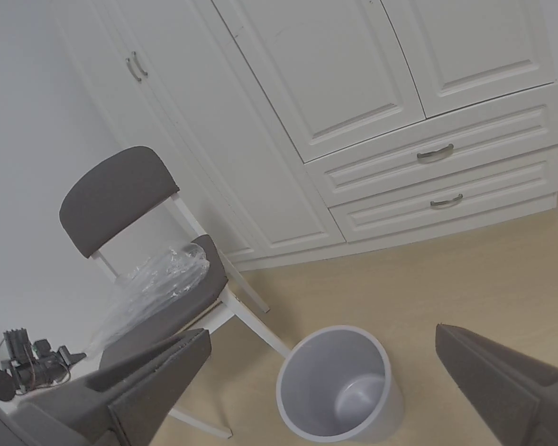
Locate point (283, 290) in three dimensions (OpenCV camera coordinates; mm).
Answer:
(15, 292, 1057)

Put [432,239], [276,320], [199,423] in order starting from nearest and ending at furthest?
[199,423]
[432,239]
[276,320]

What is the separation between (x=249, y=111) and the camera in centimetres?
73.3

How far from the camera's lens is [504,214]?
0.611 m

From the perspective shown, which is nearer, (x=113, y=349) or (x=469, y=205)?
(x=113, y=349)

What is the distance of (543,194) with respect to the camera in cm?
50.1

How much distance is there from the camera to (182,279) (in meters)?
0.514

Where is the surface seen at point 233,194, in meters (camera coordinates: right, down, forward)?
(-0.186, -0.112, 0.992)

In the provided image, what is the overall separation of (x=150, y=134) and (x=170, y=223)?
2.033 ft

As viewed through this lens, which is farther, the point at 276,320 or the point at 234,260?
the point at 234,260

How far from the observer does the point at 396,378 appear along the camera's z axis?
523mm

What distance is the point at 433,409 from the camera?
1.343 feet

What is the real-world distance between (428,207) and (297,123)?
504 mm

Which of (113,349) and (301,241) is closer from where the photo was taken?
(113,349)

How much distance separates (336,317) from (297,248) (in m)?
0.364

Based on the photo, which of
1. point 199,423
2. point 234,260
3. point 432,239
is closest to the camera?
point 199,423

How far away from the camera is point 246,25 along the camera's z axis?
1.844 feet

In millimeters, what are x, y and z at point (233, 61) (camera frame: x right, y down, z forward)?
(-150, -471, 645)

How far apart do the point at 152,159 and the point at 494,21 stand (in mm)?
999

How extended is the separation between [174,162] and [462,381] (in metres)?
1.105

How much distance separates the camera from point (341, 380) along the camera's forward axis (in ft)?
1.828

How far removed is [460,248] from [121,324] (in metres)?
0.991

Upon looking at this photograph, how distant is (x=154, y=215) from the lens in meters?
1.367
